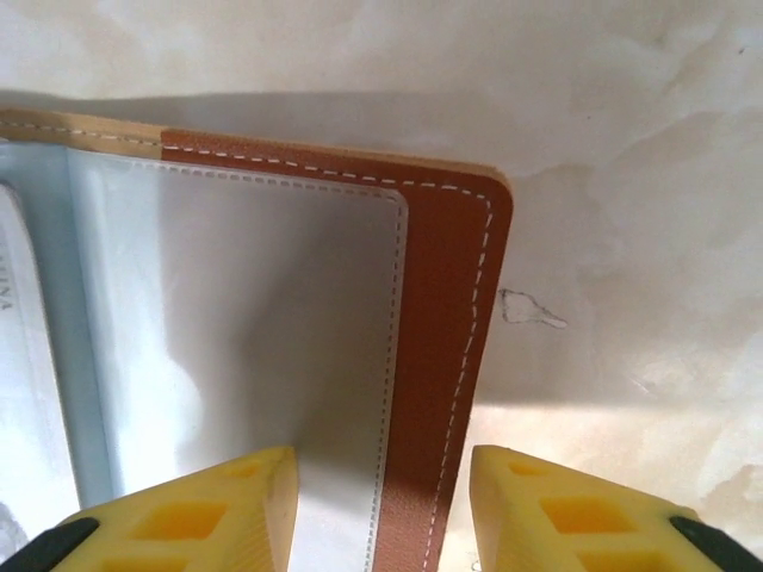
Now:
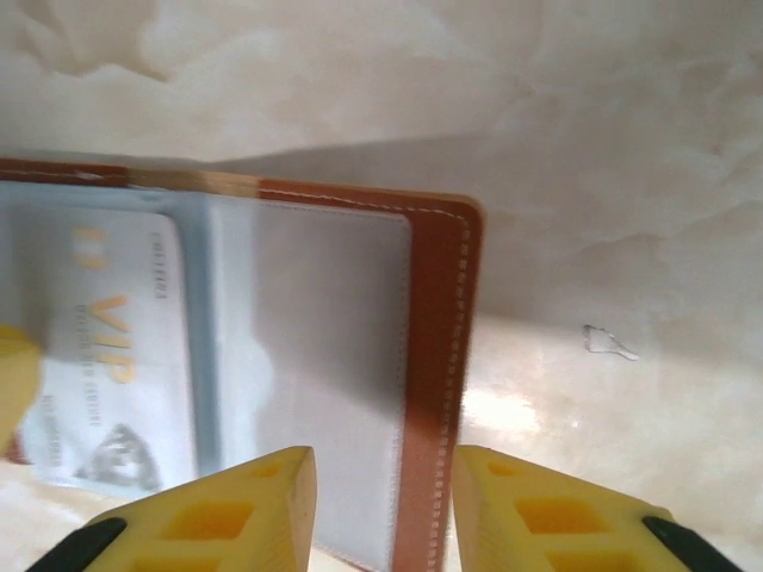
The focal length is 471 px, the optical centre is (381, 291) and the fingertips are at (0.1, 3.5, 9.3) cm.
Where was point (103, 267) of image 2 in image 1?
out of view
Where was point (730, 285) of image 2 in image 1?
[676, 226]
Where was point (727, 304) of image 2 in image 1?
[673, 251]
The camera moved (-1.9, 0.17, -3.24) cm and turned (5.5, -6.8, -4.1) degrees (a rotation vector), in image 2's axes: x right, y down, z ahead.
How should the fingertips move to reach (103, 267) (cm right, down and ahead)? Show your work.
Same point in image 1: out of view, so can't triangulate
Estimated depth: about 12.8 cm
Right of the camera: about -7.7 cm
Down from the camera: about -0.6 cm
Offset = (right, down, depth) - fingertips = (-7.7, -0.6, 12.8) - (0.1, 3.5, 9.3) = (-7.8, -4.1, 3.5) cm
Is that point where the fingertips would close? no
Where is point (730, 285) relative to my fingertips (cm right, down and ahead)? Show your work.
Same point in image 1: (676, 226)
Lens distortion: small
With the camera's turn undone = (676, 226) rotated by (-5.5, 6.8, 4.1) degrees = (761, 293)
Parallax in x = 761 - 730 = 31 px
Pixels from centre = 761 - 381 = 380 px
Depth = (focal length * move right - pixels from centre * move ahead) / parallax = (471 * (-1.9) - 380 * (-3.24)) / 31 = (-894.9 - (-1231.2)) / 31 = 336.3 / 31 = 10.8 cm
Right of the camera = (x - centre x) * depth / focal length = (730 - 381) * 10.8 / 471 = 8.0 cm
Down from the camera = (y - centre y) * depth / focal length = (285 - 291) * 10.8 / 471 = -0.1 cm
Offset = (right, down, depth) - fingertips = (8.0, -0.1, 10.8) - (0.1, 3.5, 9.3) = (7.9, -3.6, 1.5) cm
Is that point where the fingertips would close? no
